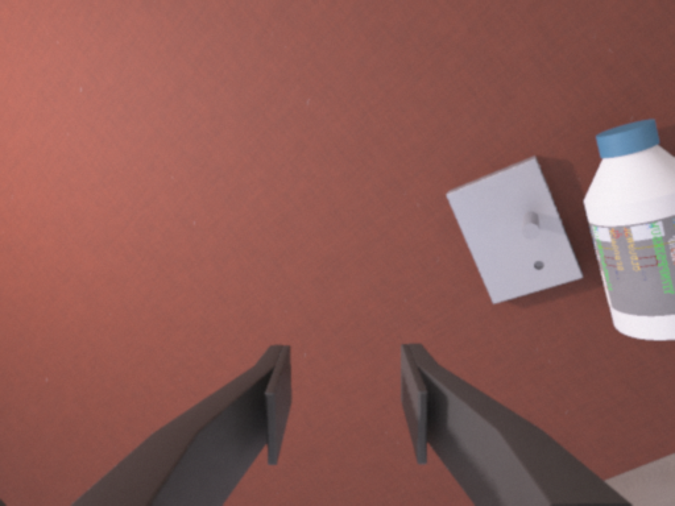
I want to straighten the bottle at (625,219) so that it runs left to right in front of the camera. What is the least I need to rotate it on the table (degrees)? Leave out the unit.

70

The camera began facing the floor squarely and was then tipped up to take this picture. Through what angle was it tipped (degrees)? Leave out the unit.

27

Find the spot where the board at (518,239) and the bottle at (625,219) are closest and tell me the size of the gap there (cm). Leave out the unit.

1.4

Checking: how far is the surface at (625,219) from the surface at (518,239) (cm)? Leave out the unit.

7.4

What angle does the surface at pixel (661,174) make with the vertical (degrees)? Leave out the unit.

48

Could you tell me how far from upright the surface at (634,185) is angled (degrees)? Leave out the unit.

55

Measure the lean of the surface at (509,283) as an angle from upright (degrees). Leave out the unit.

90

